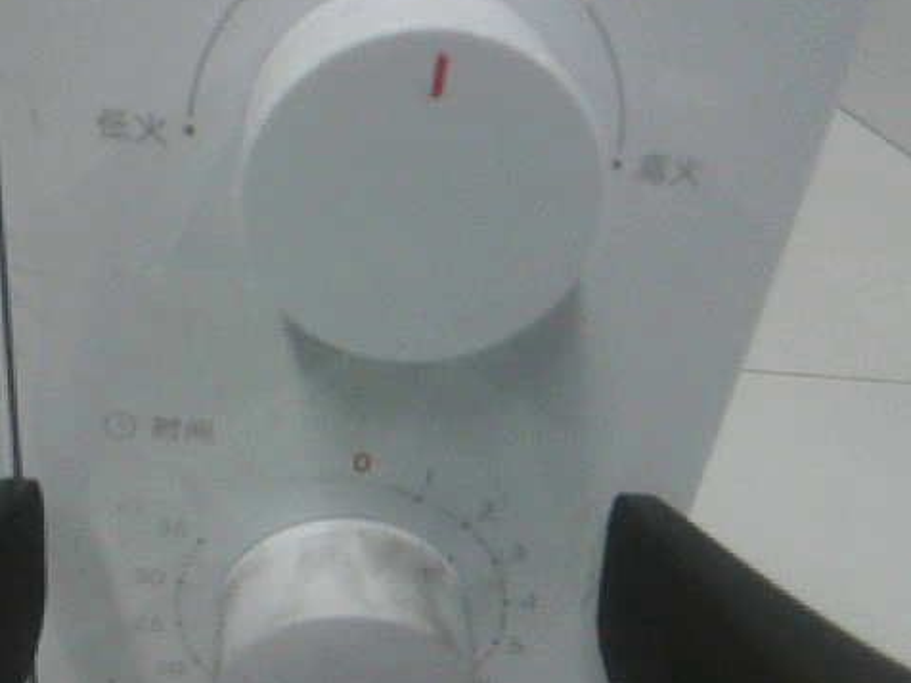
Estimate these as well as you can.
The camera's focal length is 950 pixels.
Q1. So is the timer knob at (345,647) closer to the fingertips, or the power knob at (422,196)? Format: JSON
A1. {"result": "timer knob"}

